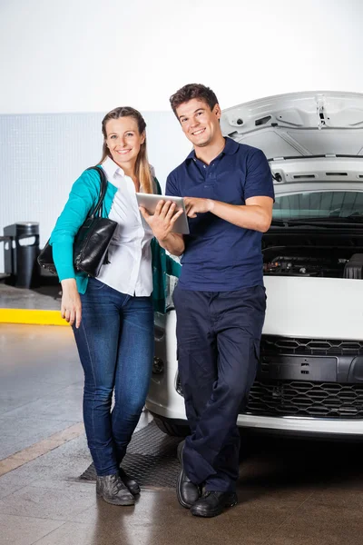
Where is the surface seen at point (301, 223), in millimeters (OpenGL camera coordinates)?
(718, 290, -4863)

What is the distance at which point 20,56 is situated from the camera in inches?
409

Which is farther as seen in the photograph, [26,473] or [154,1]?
[154,1]

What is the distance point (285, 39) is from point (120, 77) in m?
2.08

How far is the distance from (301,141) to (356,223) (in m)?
0.58

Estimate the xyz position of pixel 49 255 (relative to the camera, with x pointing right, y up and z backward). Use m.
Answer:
(-0.57, 0.07, -3.54)

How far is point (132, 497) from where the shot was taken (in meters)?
3.60

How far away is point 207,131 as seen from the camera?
3.40m

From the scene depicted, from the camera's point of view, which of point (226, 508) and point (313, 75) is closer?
point (226, 508)

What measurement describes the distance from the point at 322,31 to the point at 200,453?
685cm

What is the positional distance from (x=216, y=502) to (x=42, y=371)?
10.8 ft

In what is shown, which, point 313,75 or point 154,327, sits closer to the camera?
point 154,327

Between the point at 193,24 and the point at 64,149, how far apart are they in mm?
2235

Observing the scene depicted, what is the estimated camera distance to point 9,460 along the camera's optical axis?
4.25 m

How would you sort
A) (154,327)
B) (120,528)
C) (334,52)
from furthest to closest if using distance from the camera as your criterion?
(334,52) > (154,327) > (120,528)

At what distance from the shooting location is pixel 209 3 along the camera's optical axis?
961cm

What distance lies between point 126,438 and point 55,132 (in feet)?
23.6

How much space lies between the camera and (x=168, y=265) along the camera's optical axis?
13.0 ft

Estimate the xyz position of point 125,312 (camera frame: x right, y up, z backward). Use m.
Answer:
(-0.25, -0.18, -3.67)

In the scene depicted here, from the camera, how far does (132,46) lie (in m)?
9.91

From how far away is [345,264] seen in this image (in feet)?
15.4

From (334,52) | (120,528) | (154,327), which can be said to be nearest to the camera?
(120,528)

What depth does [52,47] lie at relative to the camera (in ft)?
33.6
